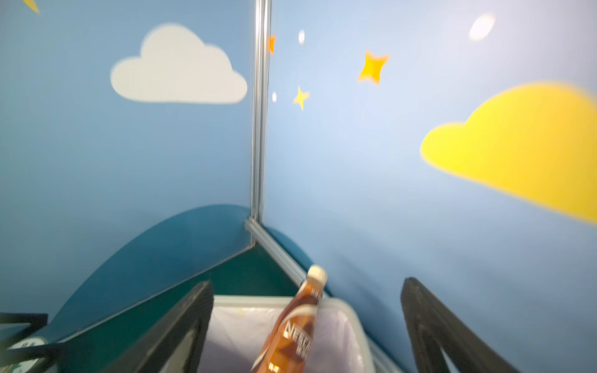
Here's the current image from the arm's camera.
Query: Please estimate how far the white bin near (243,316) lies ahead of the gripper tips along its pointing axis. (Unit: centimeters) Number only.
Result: 13.8
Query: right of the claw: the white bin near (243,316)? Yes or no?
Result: No
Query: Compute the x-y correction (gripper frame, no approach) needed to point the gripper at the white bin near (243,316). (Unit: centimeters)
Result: 8.5 left, 24.6 down
